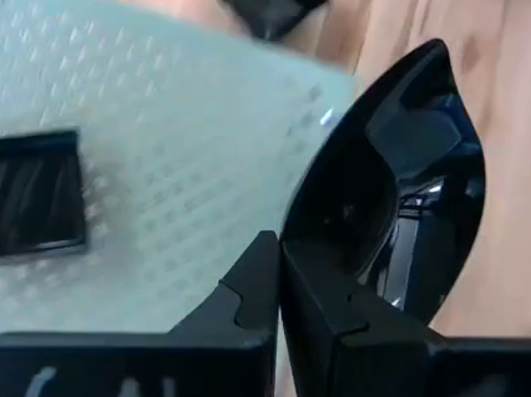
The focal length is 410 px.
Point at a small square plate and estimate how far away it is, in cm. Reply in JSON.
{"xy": [16, 196], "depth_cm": 19.7}
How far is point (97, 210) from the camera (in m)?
0.209
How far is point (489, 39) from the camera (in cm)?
40.9
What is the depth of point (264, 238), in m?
0.100
